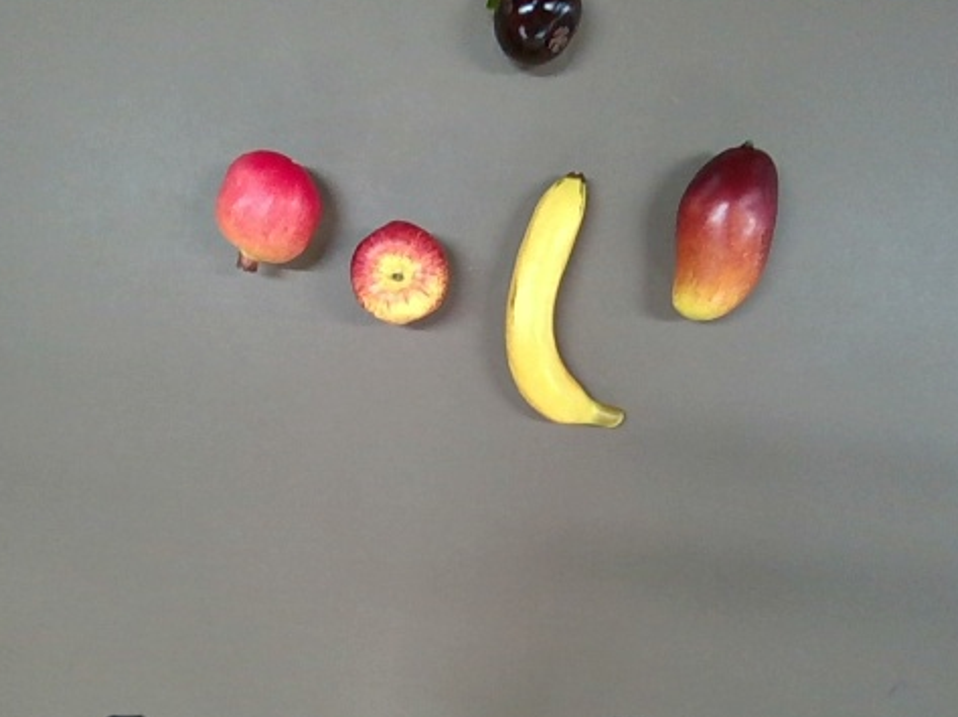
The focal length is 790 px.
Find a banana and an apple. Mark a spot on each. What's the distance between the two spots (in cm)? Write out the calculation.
Banana: pixel (553, 393), depth ≈ 60.0 cm
Apple: pixel (402, 262), depth ≈ 55.9 cm
Gap across the image ≈ 14.6 cm
Depth gap = 60.0 − 55.9 = 4.1 cm
Straight-line distance = √(gap across the image² + depth gap²) = √(14.6² + 4.1²) = 15.2 cm
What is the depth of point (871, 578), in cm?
63.5
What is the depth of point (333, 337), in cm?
64.0
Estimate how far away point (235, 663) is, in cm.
70.7
